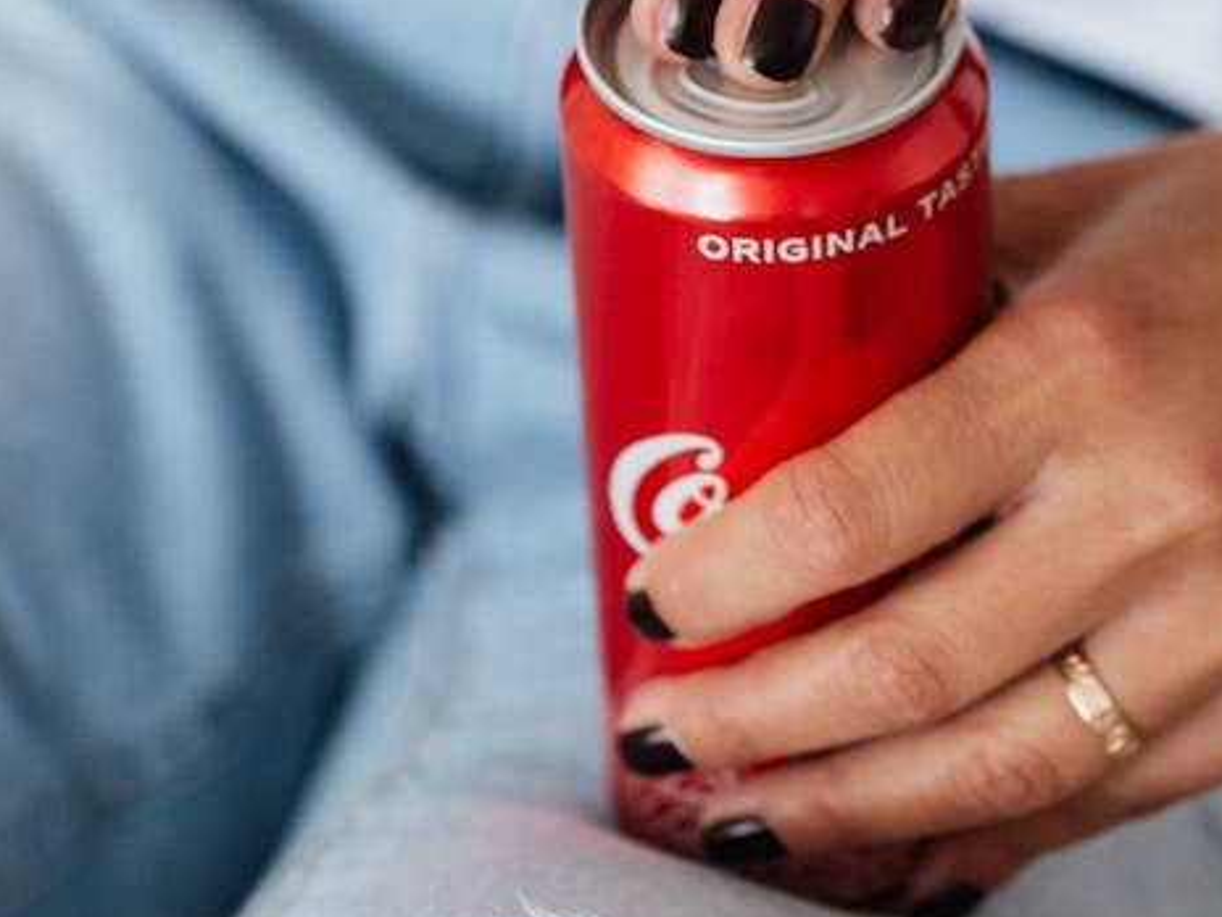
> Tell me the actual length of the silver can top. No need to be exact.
49 mm
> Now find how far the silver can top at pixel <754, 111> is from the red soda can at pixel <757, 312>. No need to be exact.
28 mm
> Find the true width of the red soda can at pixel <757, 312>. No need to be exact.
54 mm
